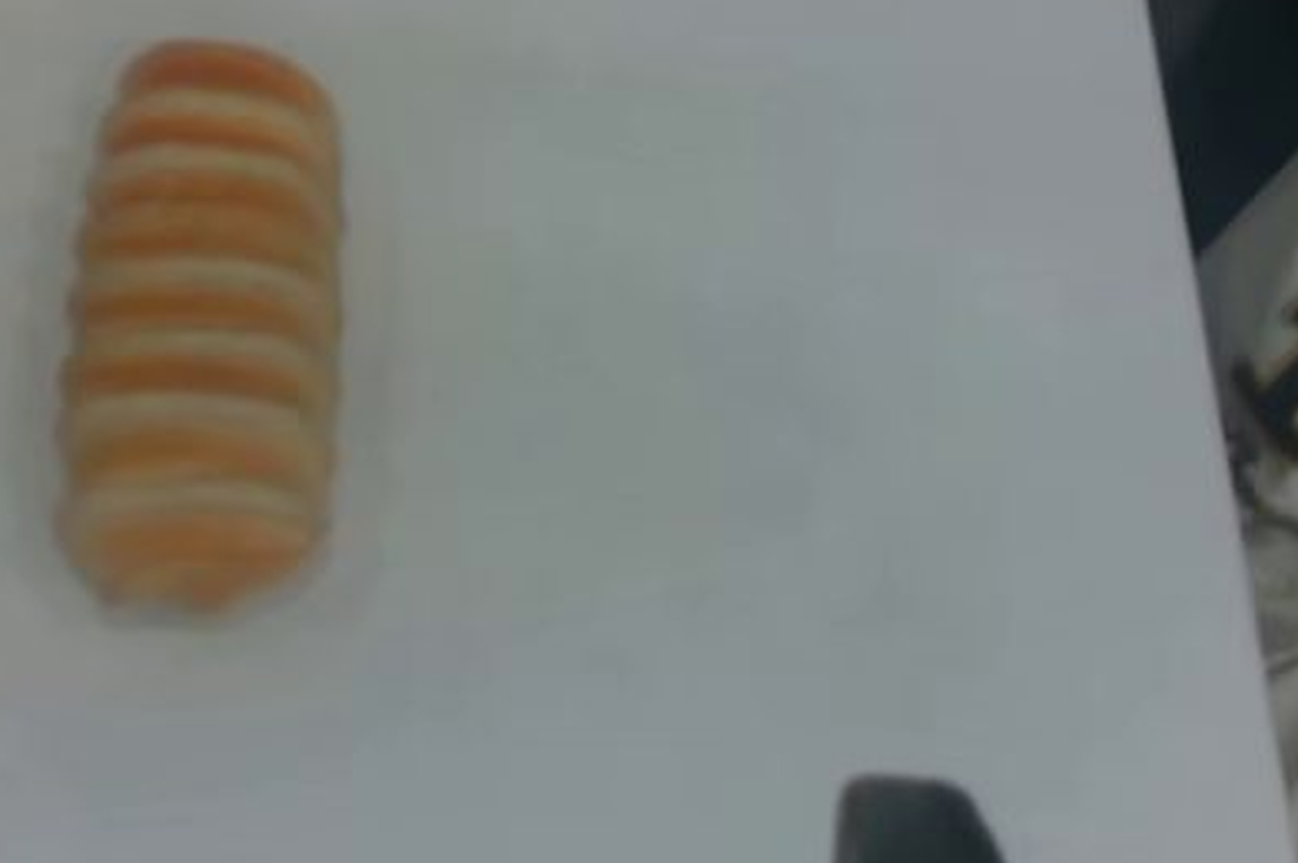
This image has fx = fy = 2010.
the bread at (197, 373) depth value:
45.2 centimeters
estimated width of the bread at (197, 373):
5.9 centimeters
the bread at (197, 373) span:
13.9 centimeters
